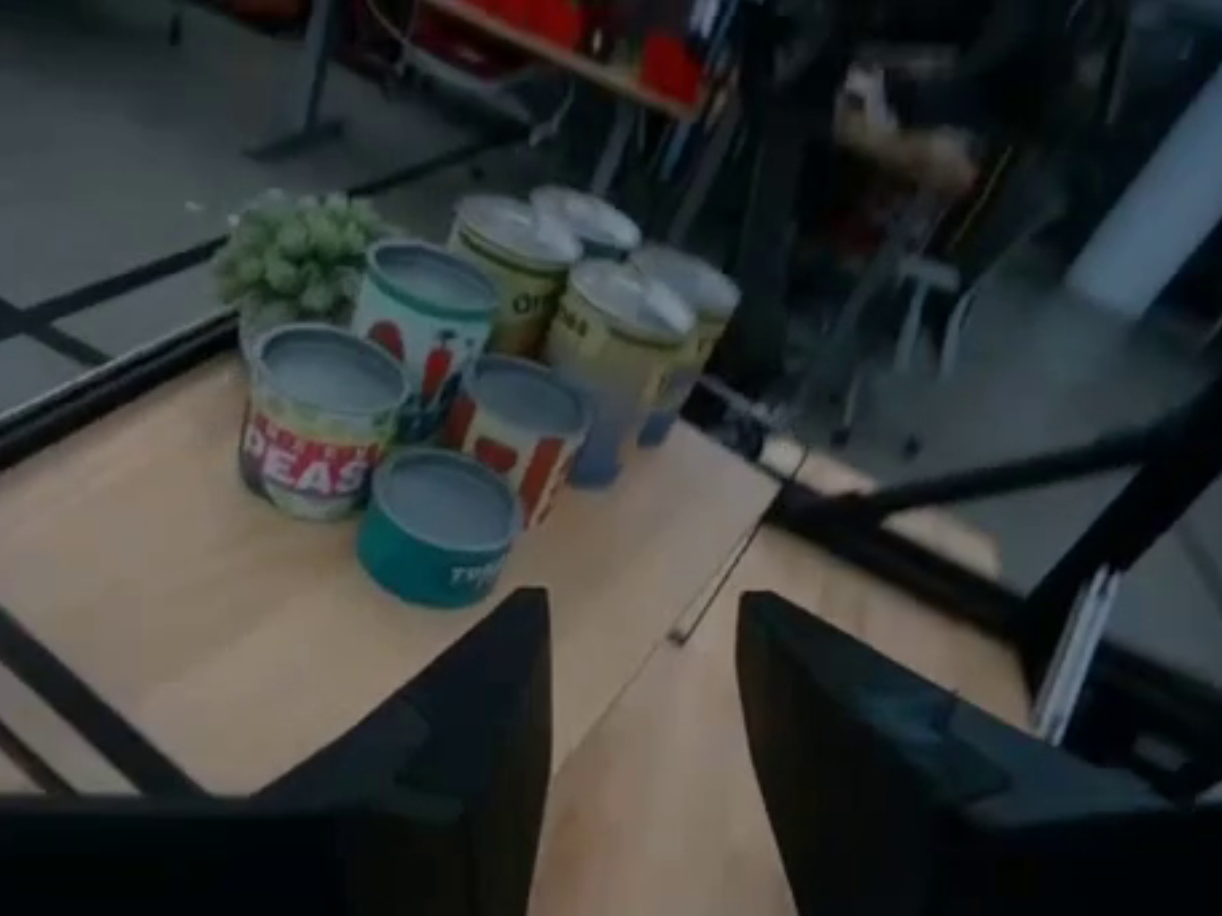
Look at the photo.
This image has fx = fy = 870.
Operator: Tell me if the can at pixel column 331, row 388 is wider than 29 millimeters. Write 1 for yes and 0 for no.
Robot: 1
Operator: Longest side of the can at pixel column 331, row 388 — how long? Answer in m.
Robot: around 0.081 meters
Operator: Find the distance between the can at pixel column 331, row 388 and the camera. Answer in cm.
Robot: Around 35.7 centimeters.
